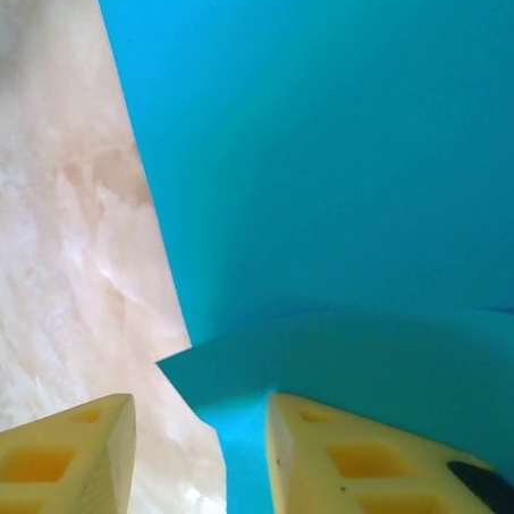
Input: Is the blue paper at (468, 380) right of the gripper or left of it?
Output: right
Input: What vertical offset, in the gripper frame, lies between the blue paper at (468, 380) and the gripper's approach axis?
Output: up: 3 cm
